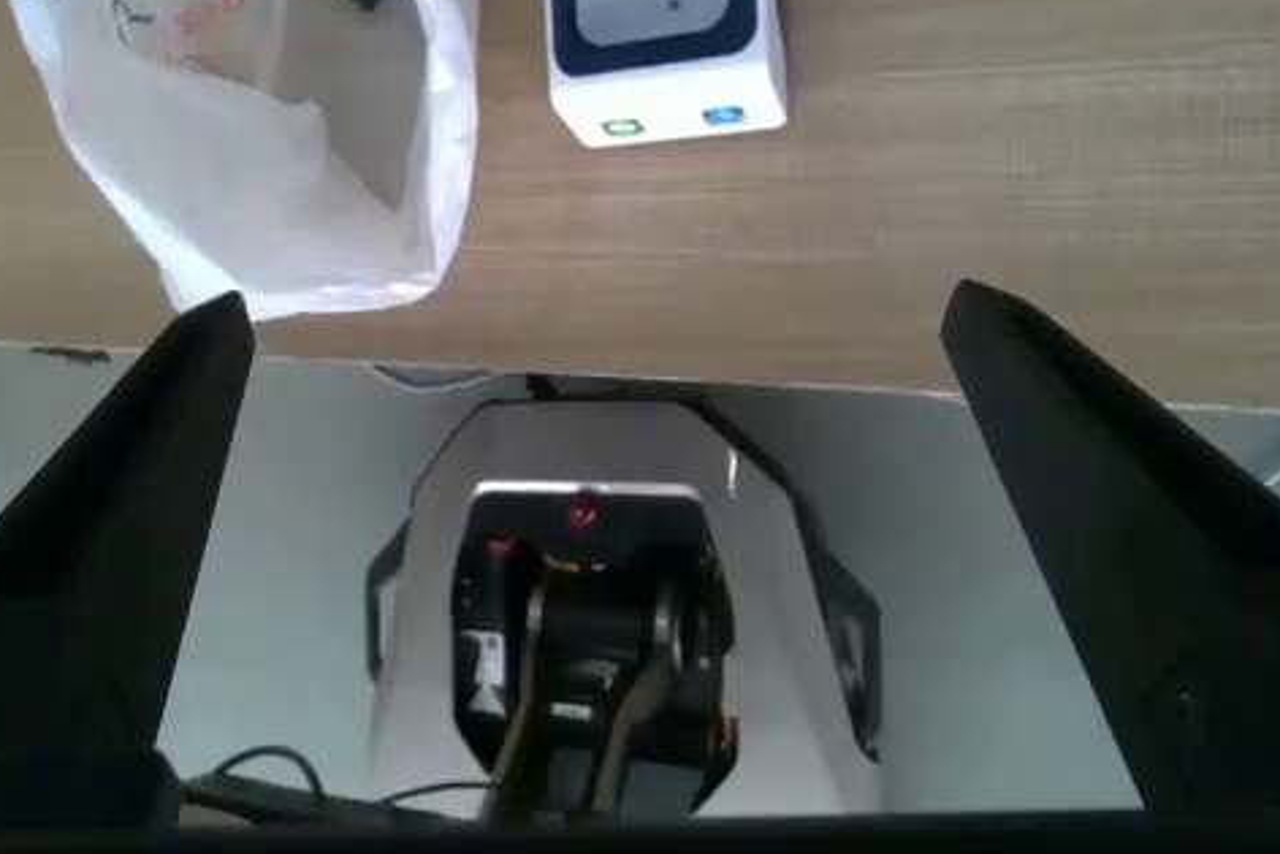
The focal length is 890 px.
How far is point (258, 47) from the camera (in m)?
0.507
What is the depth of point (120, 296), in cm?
54.4
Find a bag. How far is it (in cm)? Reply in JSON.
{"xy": [264, 107], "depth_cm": 46.7}
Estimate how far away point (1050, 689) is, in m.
0.957
